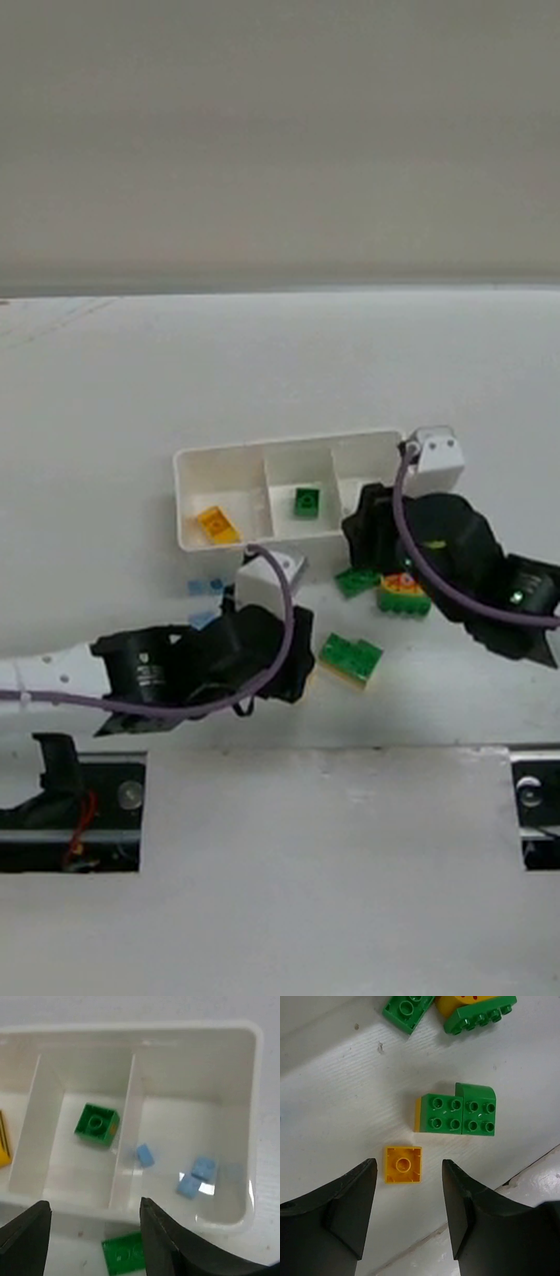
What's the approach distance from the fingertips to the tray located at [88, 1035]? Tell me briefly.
The tray located at [88, 1035]: 14.9 cm.
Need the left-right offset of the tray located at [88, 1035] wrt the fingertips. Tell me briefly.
Looks like 0.7 cm left.
